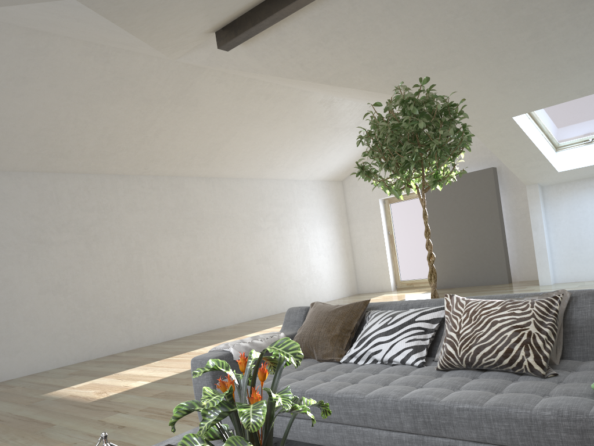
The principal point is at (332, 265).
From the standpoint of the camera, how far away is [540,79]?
238 inches

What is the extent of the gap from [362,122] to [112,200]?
488 centimetres

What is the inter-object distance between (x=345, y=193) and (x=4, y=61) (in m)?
8.07

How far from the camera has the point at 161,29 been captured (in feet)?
15.3

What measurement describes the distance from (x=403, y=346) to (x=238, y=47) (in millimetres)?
4775

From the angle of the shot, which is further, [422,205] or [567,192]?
[567,192]

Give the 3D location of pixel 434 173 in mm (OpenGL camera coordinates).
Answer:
(612, 550, -3087)

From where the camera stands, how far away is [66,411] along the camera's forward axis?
4470 mm

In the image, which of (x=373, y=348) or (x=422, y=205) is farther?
(x=422, y=205)

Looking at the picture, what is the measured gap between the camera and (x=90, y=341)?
7.61 meters

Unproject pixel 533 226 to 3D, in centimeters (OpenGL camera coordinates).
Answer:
(341, 66, -873)

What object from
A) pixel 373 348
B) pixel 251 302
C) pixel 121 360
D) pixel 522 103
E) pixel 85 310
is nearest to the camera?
pixel 373 348

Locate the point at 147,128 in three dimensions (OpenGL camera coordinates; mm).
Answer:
(-2673, 1973, -7415)

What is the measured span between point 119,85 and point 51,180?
1996mm

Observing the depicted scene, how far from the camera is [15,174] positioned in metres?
7.06

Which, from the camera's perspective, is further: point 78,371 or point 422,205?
point 78,371

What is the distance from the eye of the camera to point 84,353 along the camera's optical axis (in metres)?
7.53

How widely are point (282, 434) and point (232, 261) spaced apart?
293 inches

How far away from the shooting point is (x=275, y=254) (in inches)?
417

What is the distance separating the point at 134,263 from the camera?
8.25 metres

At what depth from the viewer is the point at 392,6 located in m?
5.19

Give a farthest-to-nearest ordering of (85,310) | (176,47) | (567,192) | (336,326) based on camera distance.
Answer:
1. (567,192)
2. (85,310)
3. (176,47)
4. (336,326)

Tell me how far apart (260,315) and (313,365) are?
7.38m
